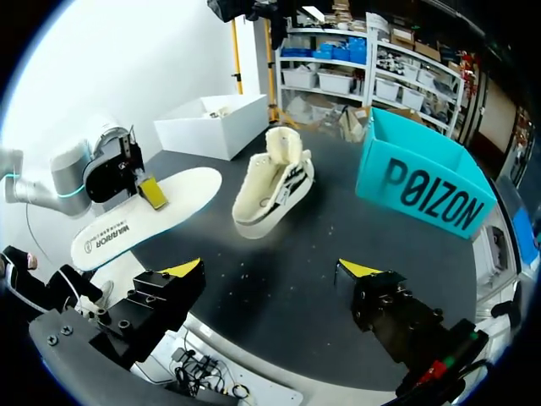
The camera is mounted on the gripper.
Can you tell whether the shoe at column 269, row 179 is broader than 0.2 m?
no
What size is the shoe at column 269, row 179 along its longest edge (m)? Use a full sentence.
The span of the shoe at column 269, row 179 along its longest direction is 0.215 m.
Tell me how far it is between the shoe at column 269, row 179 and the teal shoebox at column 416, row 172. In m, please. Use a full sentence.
The shoe at column 269, row 179 and the teal shoebox at column 416, row 172 sit about 0.327 m from each other.
